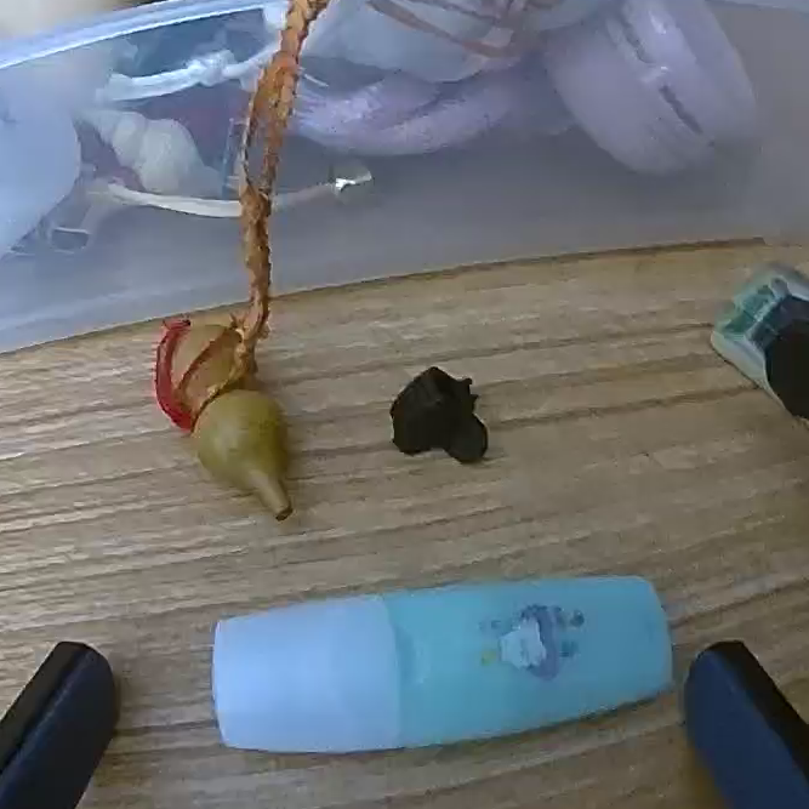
**If you crop this photo a little at a time from the top edge, which of the gourd charm or the light blue bottle at 442,664 gets cut off first?**
the gourd charm

**As a shutter curtain closes across the frame starting from the left, which is hidden last, the light blue bottle at 442,664 or the gourd charm?**
the light blue bottle

**A rangefinder aimed at the light blue bottle at 442,664 accidentally measured the tile at 751,306 instead. Is the resulting reading for the light blue bottle at 442,664 too high or too low?**
too high

**If I crop a thin strip at a time from the left side, which of the gourd charm or the tile at 751,306 stays in the picture longer?**
the tile

**Held up as a printed transparency and seen from its printed side, which side of the light blue bottle at 442,664 would the tile at 751,306 be on, right or left?**
right

